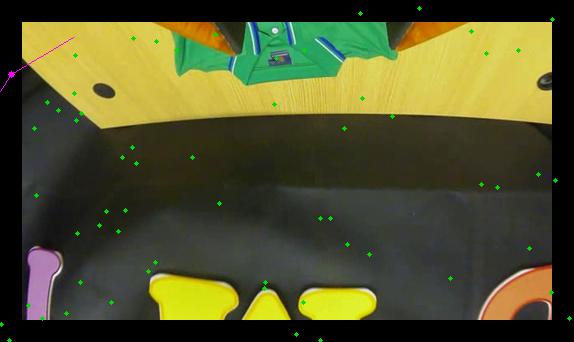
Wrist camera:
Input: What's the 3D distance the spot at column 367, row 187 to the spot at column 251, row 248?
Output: 18.3cm
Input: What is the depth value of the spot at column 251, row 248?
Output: 34.6cm
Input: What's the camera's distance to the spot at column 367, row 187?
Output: 35.7cm
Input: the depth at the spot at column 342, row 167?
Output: 37.8cm
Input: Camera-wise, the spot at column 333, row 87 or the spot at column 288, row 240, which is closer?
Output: The spot at column 288, row 240
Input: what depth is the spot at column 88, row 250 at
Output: 38.3cm
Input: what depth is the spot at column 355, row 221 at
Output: 33.9cm
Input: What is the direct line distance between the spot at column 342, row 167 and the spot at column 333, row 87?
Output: 14.8cm
